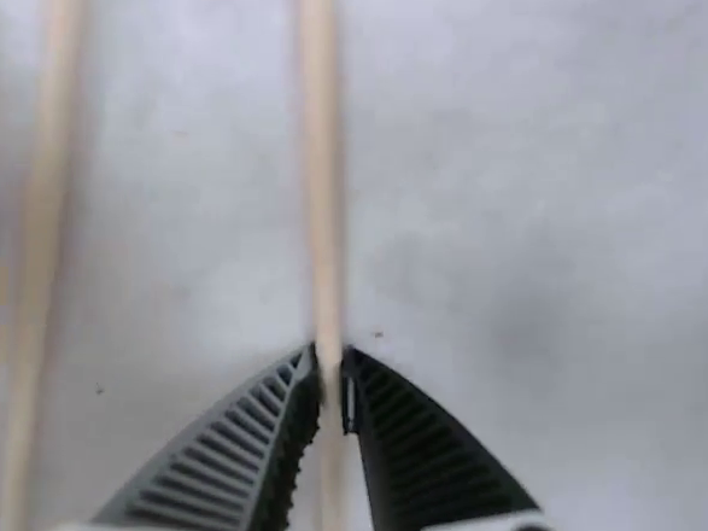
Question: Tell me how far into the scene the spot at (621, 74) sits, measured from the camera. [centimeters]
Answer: 10.9cm.

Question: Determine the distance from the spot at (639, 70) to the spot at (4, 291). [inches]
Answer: 5.8in.

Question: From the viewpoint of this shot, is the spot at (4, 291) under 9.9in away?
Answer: Yes.

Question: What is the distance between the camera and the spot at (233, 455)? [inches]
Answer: 3.7in.

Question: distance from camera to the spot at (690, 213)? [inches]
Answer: 4.8in.

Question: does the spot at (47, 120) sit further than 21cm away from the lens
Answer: No.

